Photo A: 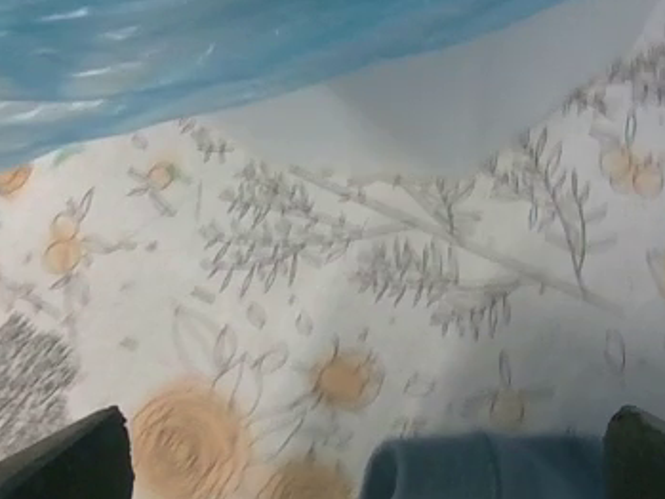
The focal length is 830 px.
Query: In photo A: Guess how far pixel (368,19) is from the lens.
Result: about 25.2 centimeters
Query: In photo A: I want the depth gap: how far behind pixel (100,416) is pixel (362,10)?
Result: about 11.3 centimeters
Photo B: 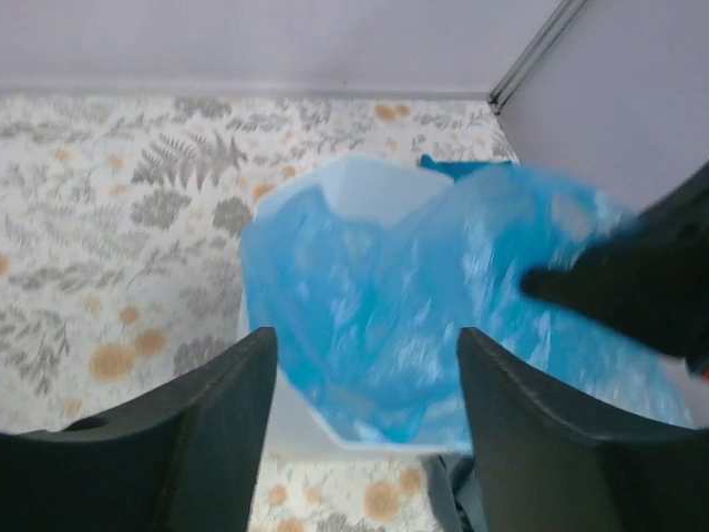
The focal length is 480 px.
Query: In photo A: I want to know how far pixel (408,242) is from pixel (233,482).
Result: about 8.8 centimeters
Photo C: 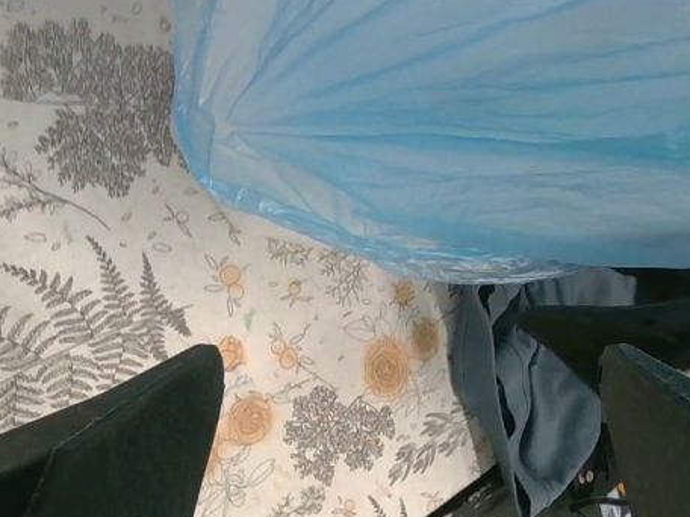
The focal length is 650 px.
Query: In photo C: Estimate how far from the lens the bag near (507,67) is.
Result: about 16.6 centimeters
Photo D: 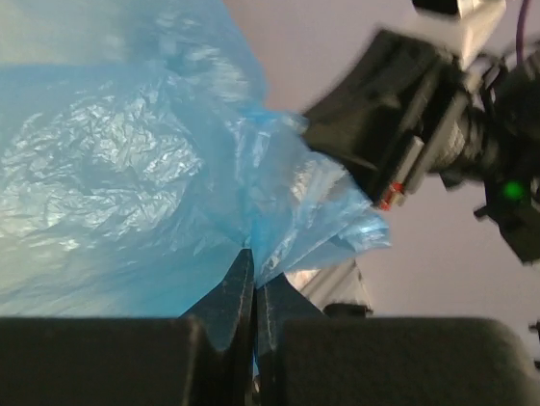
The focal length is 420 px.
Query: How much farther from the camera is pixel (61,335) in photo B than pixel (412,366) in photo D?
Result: 46.5 centimeters
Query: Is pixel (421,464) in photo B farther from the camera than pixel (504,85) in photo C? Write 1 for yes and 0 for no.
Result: 1
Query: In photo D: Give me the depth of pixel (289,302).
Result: about 9.3 centimeters
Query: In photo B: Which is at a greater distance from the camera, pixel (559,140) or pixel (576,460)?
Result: pixel (559,140)
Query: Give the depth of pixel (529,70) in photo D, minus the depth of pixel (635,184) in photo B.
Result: -51.3 centimeters
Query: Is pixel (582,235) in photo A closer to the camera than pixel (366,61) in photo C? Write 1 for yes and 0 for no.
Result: 0
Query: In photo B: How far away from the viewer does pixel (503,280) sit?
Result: about 22.9 centimeters
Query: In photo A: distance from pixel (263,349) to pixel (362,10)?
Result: about 10.5 centimeters
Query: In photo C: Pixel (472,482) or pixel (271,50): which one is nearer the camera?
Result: pixel (271,50)
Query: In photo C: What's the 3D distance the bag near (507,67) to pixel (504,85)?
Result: about 0.6 centimeters
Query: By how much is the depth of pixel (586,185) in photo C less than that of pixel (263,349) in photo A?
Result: 6.4 centimeters
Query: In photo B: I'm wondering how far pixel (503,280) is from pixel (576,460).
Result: about 17.5 centimeters
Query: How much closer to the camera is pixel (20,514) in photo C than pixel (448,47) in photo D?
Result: 16.4 centimeters
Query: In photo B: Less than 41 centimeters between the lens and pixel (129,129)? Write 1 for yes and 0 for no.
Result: 0
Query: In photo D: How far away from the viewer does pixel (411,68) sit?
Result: about 23.3 centimeters
